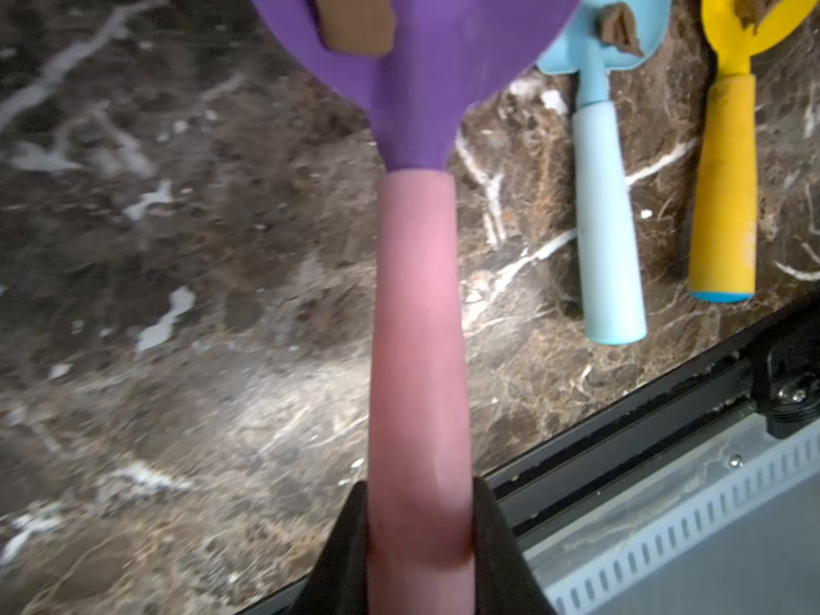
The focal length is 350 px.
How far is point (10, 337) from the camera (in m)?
0.13
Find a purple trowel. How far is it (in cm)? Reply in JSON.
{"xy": [422, 583], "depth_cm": 6.4}
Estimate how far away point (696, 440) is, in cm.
22.1
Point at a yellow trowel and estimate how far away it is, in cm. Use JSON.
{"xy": [746, 26], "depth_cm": 17.0}
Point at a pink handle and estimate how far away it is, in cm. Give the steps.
Location: (418, 485)
Endpoints: (370, 392), (467, 392)
Span in pixels = 467 − 370 = 97 px
Physical span ≈ 2.0 cm
Depth = focal length × physical span ÷ span in pixels = 350 × 2.0 ÷ 97 = 7.2 cm
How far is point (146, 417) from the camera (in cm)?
14.6
